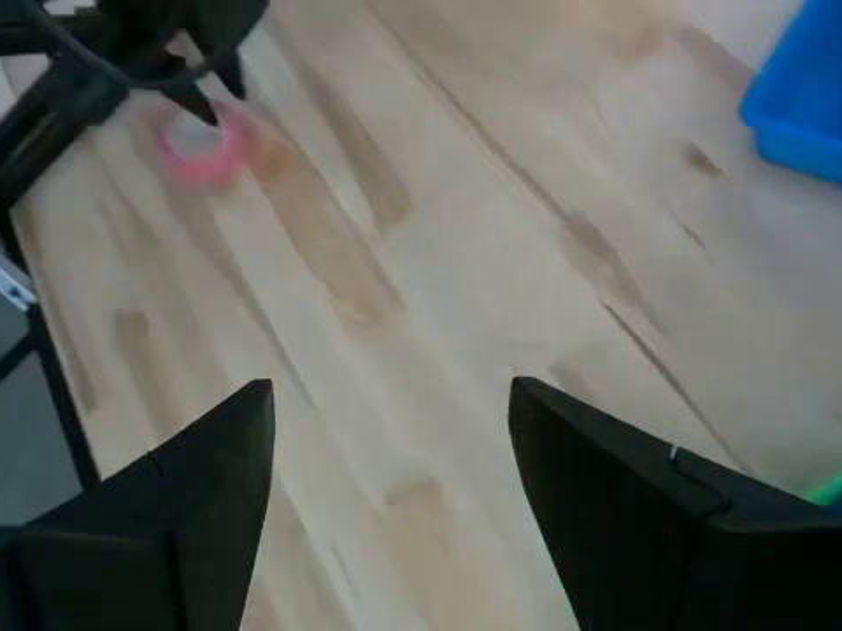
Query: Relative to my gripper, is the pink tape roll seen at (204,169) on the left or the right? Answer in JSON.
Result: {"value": "left"}
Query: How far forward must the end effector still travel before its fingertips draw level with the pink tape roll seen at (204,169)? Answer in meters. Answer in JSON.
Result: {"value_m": 0.363}
